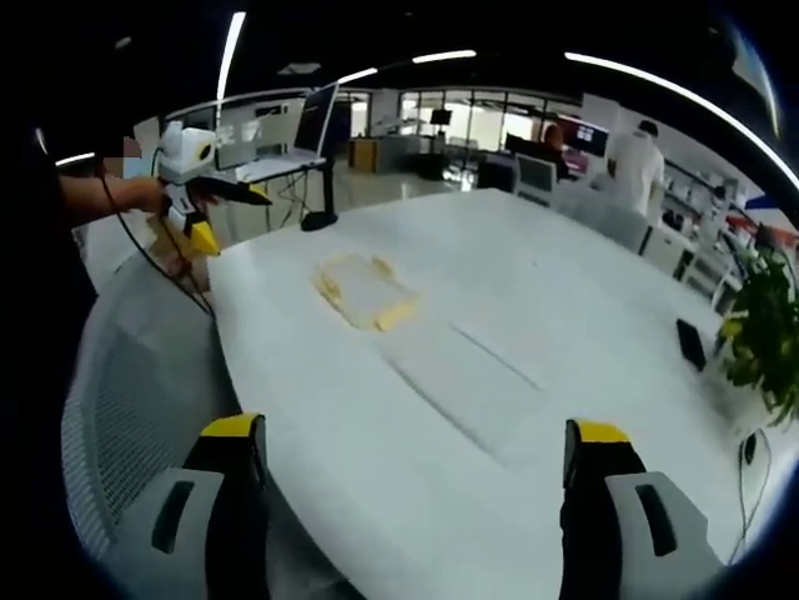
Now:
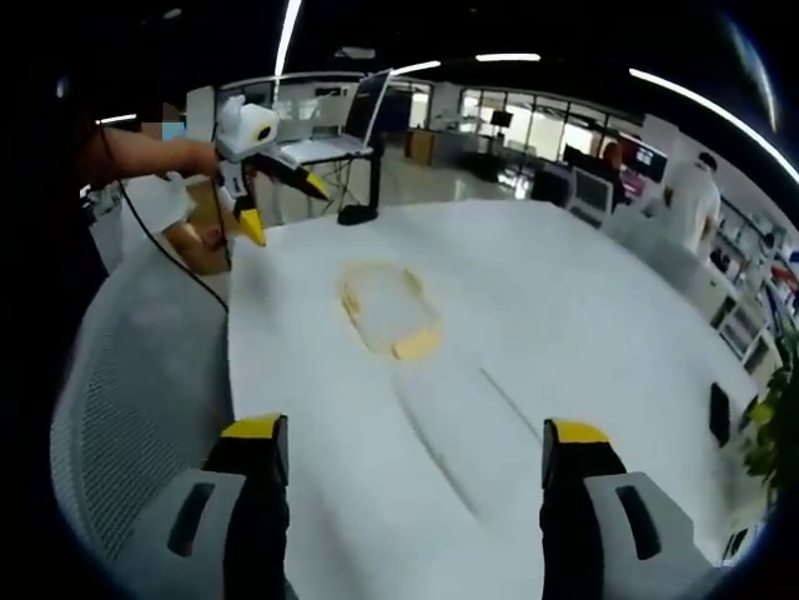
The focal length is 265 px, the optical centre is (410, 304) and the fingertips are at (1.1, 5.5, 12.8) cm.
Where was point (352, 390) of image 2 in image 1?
[346, 362]
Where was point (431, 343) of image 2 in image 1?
[411, 315]
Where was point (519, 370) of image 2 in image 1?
[497, 329]
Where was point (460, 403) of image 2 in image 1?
[448, 360]
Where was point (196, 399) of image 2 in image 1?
[196, 393]
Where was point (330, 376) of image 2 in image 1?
[323, 354]
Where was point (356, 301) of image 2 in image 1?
[336, 288]
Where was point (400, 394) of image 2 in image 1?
[390, 359]
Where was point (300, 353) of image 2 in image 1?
[290, 339]
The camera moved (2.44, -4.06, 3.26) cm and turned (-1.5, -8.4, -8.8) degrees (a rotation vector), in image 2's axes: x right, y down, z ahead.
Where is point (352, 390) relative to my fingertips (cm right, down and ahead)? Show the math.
Same point in image 1: (346, 362)
Lens distortion: small
Corrected for the turn = (346, 362) rotated by (1.5, 8.4, 8.8) degrees = (379, 346)
Disparity in y = 346 − 390 = -44 px
Pixels from centre = 346 − 304 = 42 px
Depth = (focal length × move down − pixels from centre × move ahead) ÷ disparity = (265 × (-4.06) − 42 × 3.26) ÷ (-44) = (-1075.9 − 136.92) ÷ (-44) = -1212.82 ÷ (-44) = 27.6 cm
Right of the camera ≈ -6.4 cm
Down from the camera ≈ 9.6 cm
Offset = (right, down, depth) − fingertips = (-6.4, 9.6, 27.6) − (1.1, 5.5, 12.8) = (-7.5, 4.1, 14.8) cm
Between the fingers? no
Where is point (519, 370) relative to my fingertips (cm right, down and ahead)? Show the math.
Same point in image 1: (497, 329)
Lens distortion: too large to triangulate
Depth ≈ 30.7 cm
Right of the camera ≈ 13.8 cm
Down from the camera ≈ 8.4 cm
Offset = (right, down, depth) − fingertips = (13.8, 8.4, 30.7) − (1.1, 5.5, 12.8) = (12.7, 2.9, 17.9) cm
Between the fingers? no
